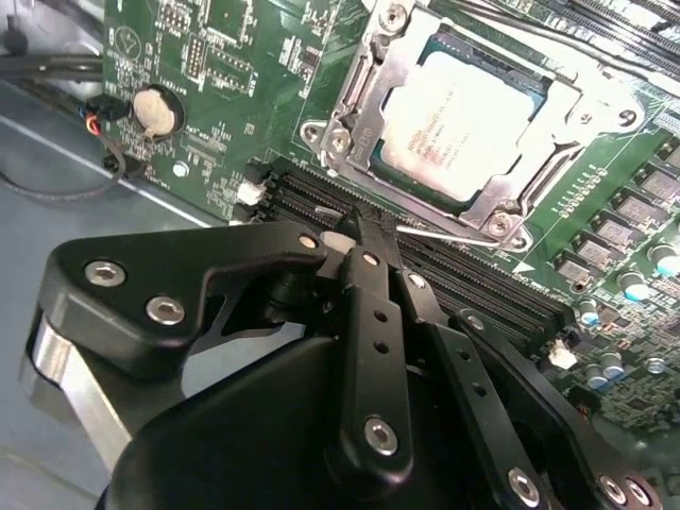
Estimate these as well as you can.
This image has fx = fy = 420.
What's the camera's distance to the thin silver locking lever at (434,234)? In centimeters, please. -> The thin silver locking lever at (434,234) sits about 17.5 cm away.
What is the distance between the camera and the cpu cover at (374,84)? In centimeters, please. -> It's roughly 14.6 cm from the lens.
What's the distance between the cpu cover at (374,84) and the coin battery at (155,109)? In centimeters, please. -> 9.5 cm or so.
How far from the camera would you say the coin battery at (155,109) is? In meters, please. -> It's roughly 0.177 m from the lens.
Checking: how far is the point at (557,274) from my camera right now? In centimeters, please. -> Somewhere near 17.2 cm.
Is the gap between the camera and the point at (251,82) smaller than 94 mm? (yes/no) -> No
